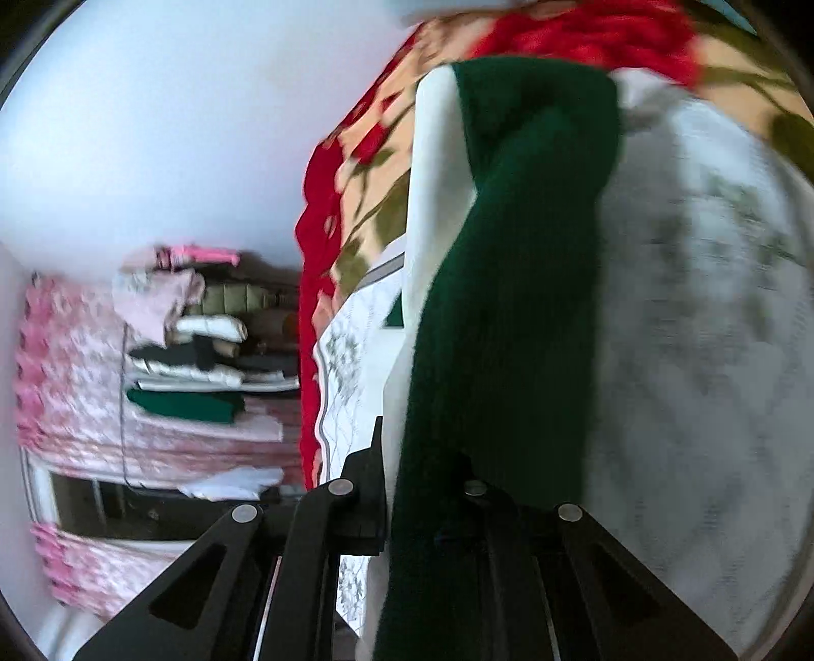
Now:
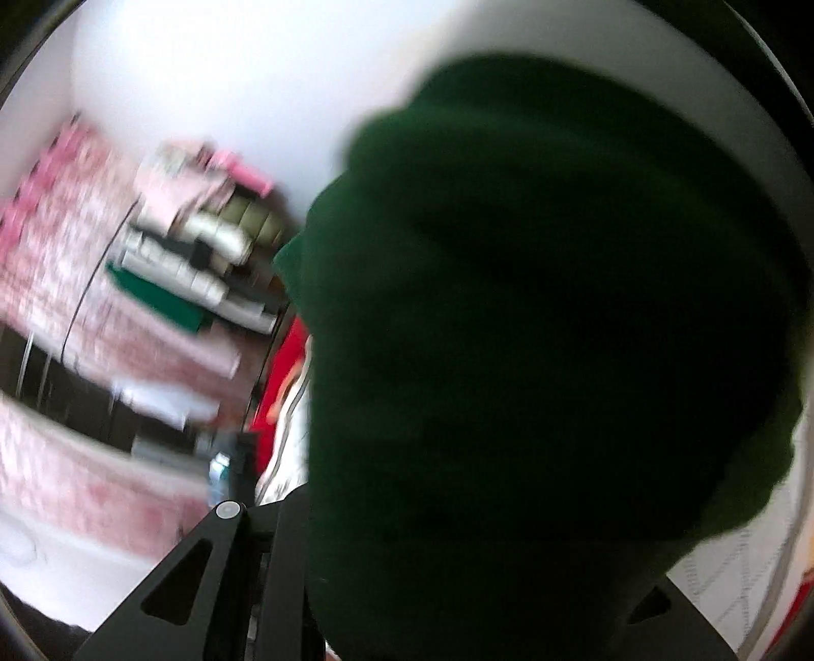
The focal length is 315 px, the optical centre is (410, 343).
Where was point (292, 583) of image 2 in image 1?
on the gripper
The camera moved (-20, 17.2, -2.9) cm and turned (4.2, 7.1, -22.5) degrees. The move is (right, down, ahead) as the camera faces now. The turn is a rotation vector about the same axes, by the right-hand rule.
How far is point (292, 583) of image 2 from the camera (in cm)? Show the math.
Match in image 1: it moves with the camera, so can't triangulate
Depth ~ 4.6 cm
